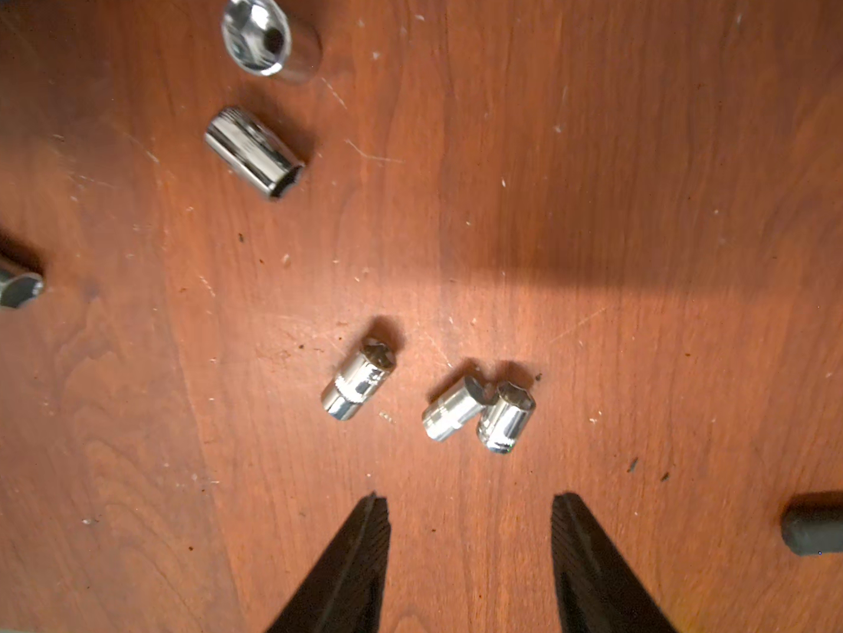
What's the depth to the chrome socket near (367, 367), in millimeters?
Seen from the camera, the chrome socket near (367, 367) lies at a depth of 143 millimeters.
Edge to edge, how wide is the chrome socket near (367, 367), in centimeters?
The true width of the chrome socket near (367, 367) is 1.5 centimeters.
